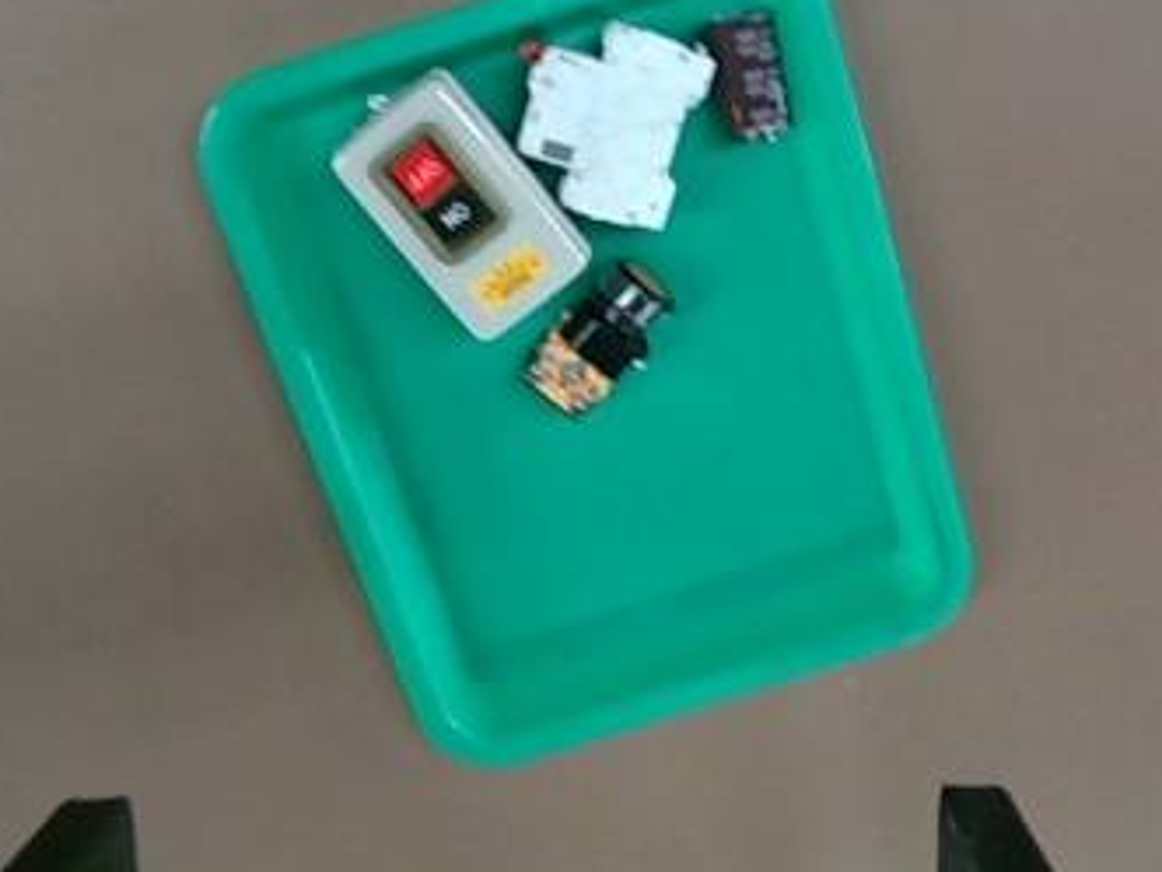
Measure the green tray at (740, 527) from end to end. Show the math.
Actual span ≈ 32.7 cm
Edge pixels: (488, 2), (706, 701)
Span in the image = √((706 - 488)² + (701 - 2)²) = 732 px
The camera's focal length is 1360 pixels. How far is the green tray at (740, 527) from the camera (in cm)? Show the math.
Depth = focal length · actual span / span in the image = 1360 · 32.7 / 732 = 60.8 cm
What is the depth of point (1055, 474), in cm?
63.7
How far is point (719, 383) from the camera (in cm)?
61.2
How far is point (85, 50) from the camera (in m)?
0.556
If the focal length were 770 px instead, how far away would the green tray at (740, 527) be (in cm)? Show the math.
Depth = focal length · actual span / span in the image = 770 · 32.7 / 732 = 34.4 cm
